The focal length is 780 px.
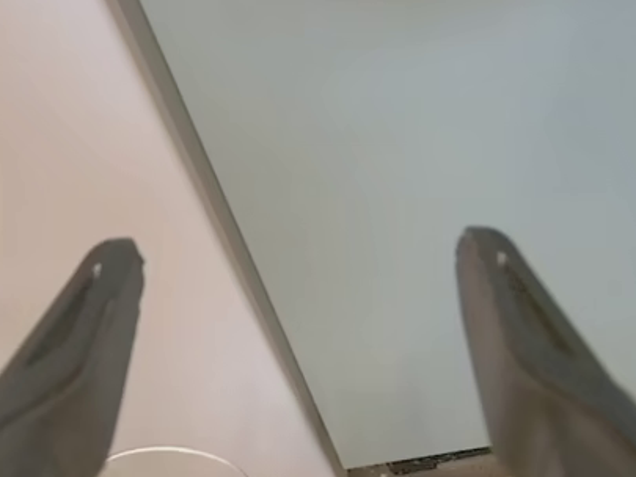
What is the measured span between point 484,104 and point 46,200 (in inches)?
8.10

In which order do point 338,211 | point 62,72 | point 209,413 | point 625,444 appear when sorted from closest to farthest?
point 625,444 → point 62,72 → point 338,211 → point 209,413

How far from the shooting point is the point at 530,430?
0.082 m

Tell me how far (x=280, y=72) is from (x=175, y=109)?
53 millimetres

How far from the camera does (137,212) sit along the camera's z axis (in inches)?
14.29

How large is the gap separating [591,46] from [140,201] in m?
0.212

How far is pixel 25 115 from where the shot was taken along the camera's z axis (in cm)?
32.3

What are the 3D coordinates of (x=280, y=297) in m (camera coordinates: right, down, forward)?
(-0.019, 0.031, 0.404)

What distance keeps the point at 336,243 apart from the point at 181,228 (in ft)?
0.252

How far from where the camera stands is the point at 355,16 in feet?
0.966

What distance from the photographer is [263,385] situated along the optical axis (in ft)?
1.504

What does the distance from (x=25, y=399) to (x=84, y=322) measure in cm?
1.2

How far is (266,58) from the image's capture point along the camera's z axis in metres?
0.307

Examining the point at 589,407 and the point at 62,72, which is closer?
the point at 589,407

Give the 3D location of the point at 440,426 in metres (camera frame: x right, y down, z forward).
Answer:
(0.077, 0.117, 0.491)

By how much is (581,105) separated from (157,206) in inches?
7.79

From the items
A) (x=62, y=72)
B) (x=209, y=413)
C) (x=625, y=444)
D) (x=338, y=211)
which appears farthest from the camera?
(x=209, y=413)

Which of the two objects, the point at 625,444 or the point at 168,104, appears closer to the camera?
the point at 625,444

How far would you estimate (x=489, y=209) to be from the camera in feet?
1.206

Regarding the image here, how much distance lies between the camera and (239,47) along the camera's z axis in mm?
303

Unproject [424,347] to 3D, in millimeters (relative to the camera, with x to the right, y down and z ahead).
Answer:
(60, 62, 438)

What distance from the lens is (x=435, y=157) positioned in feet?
1.131
